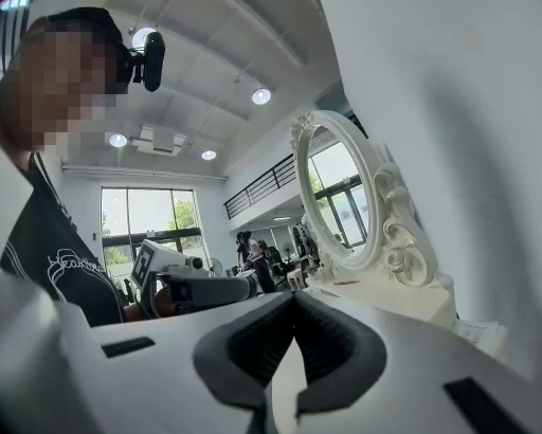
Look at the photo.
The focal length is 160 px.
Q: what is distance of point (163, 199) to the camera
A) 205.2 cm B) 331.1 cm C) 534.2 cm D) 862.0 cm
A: C
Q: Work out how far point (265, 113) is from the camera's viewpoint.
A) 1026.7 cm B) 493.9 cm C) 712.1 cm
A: B
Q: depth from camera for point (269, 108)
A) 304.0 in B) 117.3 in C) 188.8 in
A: C
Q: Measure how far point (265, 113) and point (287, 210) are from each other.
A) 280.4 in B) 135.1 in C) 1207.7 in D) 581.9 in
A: B
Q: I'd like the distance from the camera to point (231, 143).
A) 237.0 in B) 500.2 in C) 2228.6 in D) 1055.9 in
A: A
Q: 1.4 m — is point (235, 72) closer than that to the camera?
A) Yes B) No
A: B
